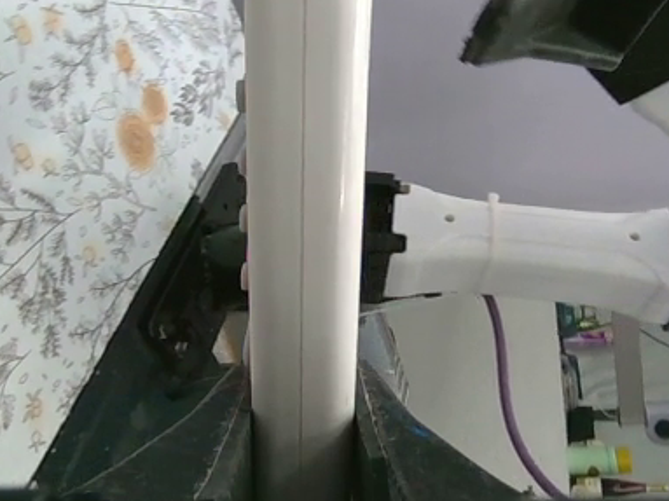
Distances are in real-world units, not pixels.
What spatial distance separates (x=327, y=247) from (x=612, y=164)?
2.317ft

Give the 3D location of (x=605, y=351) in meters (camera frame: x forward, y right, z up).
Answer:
(3.060, 1.203, -0.452)

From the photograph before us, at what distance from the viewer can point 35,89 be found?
36.9cm

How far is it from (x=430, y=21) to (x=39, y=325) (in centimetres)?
48.1

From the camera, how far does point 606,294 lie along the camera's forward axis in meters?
0.446

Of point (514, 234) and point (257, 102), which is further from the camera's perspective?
point (514, 234)

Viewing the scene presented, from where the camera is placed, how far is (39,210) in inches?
14.12

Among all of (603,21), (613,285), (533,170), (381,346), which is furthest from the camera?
(381,346)

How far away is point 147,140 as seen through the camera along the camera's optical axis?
46.4 cm

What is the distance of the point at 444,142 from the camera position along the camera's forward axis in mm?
753

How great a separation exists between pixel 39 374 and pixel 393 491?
0.311 meters

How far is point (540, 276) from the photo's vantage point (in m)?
0.445

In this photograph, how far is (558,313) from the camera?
326.1 cm

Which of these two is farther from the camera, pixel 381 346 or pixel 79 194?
pixel 381 346

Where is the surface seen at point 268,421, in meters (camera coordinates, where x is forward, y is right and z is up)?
(0.103, -0.010, -0.026)

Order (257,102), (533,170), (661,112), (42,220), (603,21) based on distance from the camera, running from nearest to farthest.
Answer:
(257,102) < (603,21) < (661,112) < (42,220) < (533,170)

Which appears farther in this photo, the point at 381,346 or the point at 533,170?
the point at 381,346

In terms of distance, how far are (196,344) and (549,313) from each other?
2863 millimetres

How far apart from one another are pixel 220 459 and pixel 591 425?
2.991 metres

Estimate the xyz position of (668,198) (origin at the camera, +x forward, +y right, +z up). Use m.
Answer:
(0.748, 0.358, 0.056)

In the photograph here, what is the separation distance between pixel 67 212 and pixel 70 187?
0.015 meters

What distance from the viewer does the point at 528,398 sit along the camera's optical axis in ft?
9.409

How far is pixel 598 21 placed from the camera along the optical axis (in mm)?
169
